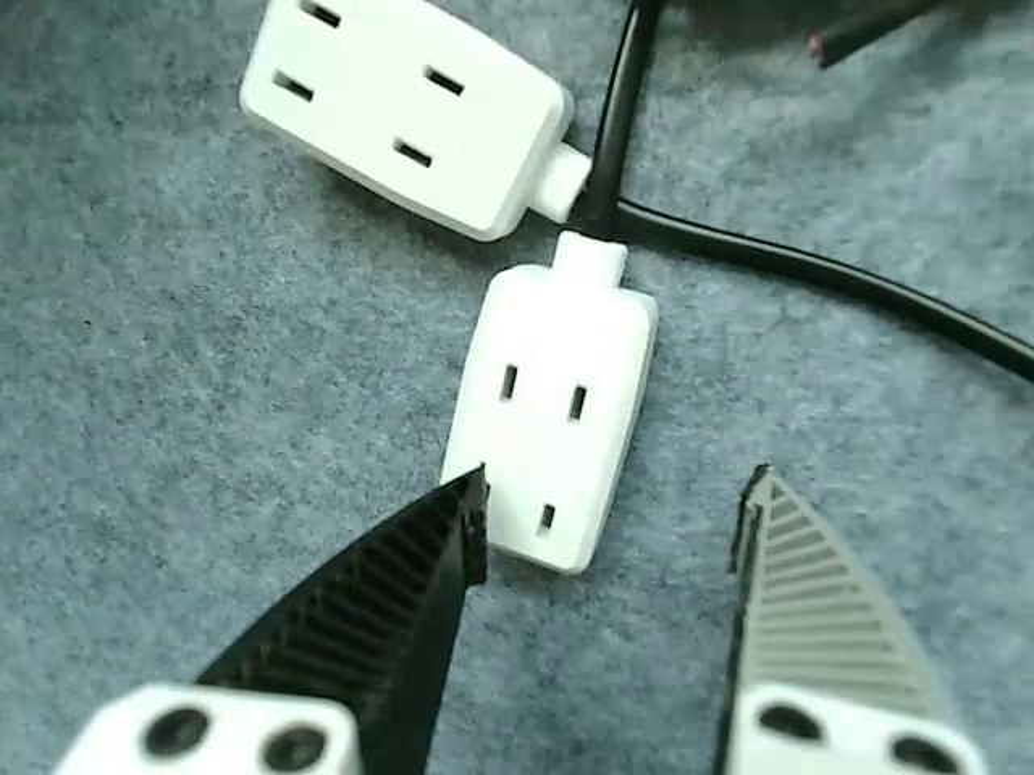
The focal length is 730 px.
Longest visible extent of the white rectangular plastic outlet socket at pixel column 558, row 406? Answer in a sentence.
Along its longest axis, the white rectangular plastic outlet socket at pixel column 558, row 406 measures 60 millimetres.
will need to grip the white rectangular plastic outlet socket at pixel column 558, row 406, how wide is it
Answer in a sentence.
A grasp on the white rectangular plastic outlet socket at pixel column 558, row 406 requires a jaw opening of about 33 millimetres.
